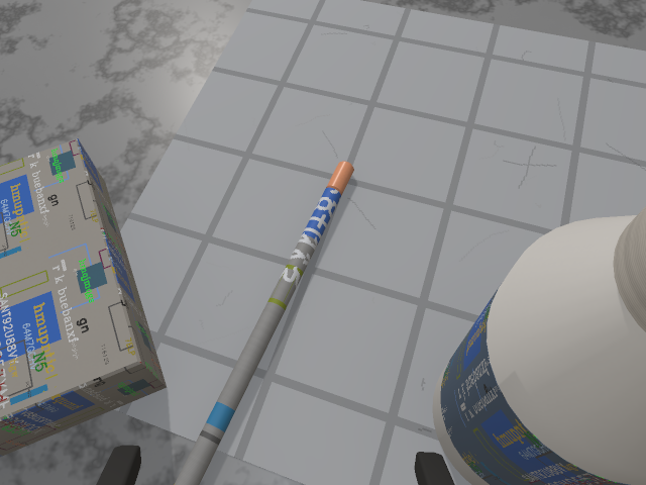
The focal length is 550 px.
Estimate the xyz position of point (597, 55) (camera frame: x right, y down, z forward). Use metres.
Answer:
(0.124, -0.085, 0.257)

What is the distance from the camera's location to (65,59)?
0.864ft

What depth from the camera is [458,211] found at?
21.8 centimetres

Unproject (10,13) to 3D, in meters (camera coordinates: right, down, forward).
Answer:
(-0.167, -0.122, 0.281)

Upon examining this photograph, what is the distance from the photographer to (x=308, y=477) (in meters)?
0.172

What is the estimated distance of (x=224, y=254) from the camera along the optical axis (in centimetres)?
21.0

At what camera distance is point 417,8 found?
275mm

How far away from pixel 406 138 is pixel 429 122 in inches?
0.53

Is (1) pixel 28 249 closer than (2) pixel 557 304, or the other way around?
(2) pixel 557 304

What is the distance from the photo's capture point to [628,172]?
226 mm

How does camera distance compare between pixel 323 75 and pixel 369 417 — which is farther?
pixel 323 75

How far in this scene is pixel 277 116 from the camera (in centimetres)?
24.3

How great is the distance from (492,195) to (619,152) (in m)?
0.057

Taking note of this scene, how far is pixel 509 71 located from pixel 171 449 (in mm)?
212

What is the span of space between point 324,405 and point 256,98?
0.140 meters

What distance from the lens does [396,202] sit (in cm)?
22.1
